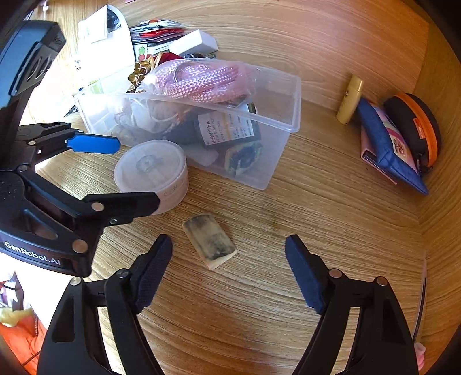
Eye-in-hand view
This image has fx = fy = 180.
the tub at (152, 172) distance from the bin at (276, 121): 9.9 centimetres
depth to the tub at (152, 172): 13.1 centimetres
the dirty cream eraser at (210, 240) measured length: 4.1 centimetres
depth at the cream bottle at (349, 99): 23.3 centimetres
